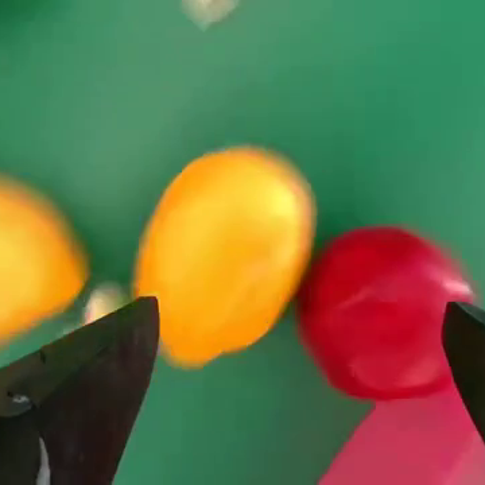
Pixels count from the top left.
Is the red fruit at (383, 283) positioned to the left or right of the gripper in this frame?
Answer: right
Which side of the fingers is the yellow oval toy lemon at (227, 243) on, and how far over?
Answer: left by 1.8 cm
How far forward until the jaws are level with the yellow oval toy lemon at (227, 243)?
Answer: 3.5 cm
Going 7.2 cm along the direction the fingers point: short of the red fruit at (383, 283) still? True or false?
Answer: false
